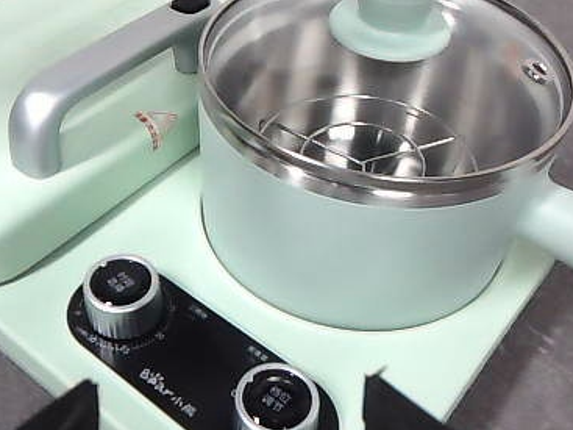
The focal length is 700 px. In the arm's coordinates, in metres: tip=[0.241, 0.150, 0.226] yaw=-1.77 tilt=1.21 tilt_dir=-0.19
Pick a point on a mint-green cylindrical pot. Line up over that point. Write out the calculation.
Mint-green cylindrical pot: pixel (373, 235)
Going straight down, the gripper lands: below the picture
Error right in the picture: about 0.053 m
Error up in the picture: about 0.126 m
Picture right, in the arm's axes = (cos(yaw), sin(yaw)) = (cos(-1.77), sin(-1.77)) = (-0.198, -0.980)
Picture up, in the arm's axes = (-sin(yaw), cos(yaw)) = (0.980, -0.198)
Move = error right * picture right + error up * picture up = 0.053 * (-0.198, -0.980) + 0.126 * (0.980, -0.198) = (0.113, -0.077) m
Goal = tip + move = (0.241, 0.150) + (0.113, -0.077) = (0.354, 0.073) m
Length of the move = sqrt(0.113^2 + (-0.077)^2) = 0.137 m
Already lined up (within 0.02 m)? 0.137 >= 0.02, so no
